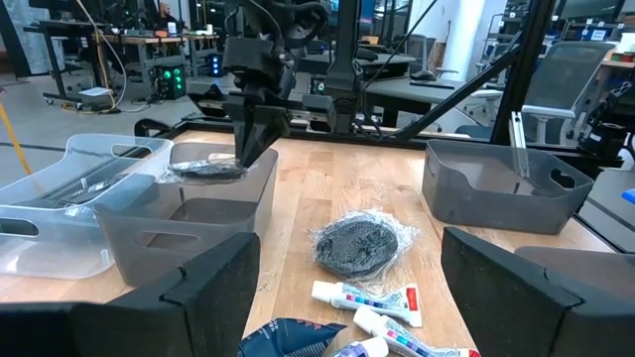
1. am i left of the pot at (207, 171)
no
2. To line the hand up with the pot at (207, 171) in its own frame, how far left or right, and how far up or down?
13.7 cm left, 5.6 cm down
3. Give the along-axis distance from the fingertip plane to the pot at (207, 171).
24.5 cm
